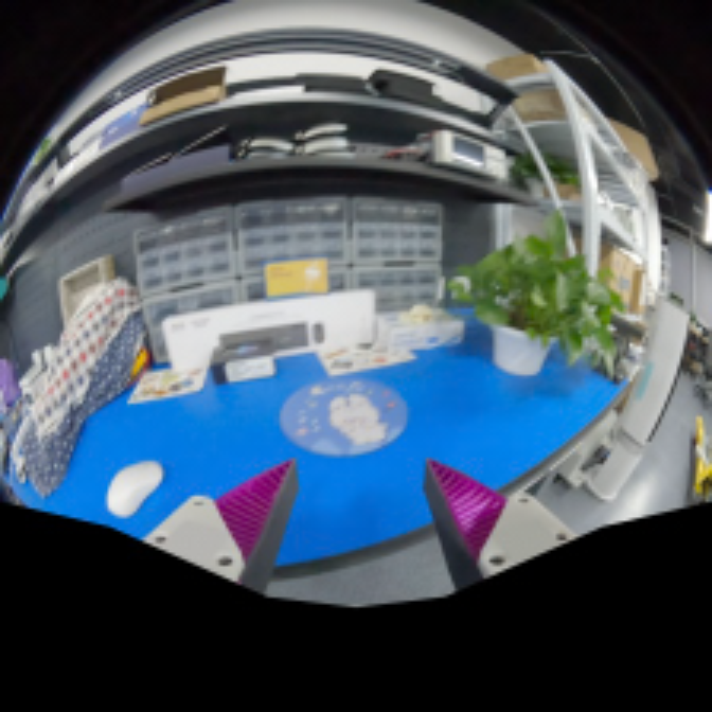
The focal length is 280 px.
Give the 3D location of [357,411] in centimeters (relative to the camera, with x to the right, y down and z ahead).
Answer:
(0.1, 9.5, 46.5)

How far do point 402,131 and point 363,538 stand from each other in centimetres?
88.7

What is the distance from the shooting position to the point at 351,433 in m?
0.413

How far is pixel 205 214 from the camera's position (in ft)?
1.727

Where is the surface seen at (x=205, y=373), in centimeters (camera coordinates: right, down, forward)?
(-36.2, 4.4, 59.4)

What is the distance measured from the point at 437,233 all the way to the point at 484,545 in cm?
80.4

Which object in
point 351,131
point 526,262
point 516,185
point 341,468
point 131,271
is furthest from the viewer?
point 516,185

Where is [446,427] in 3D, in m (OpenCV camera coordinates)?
(0.146, 0.117, 0.425)

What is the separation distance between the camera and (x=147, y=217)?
1.932 ft

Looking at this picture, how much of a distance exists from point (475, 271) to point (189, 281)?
2.262ft

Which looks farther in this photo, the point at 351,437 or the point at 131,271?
the point at 131,271

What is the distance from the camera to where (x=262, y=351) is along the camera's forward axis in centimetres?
58.3

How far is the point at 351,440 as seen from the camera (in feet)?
1.310

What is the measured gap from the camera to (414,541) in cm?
26.8

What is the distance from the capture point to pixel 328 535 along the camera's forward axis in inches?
10.17

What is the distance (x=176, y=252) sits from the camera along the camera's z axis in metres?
0.544

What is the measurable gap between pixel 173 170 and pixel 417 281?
729mm

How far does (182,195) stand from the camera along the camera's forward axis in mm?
524

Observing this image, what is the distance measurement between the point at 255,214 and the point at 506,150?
0.837m

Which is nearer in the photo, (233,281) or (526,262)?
(526,262)

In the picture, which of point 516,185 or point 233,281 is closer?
point 233,281

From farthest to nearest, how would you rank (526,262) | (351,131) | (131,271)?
(131,271) → (351,131) → (526,262)

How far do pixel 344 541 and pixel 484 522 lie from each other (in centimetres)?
22.7
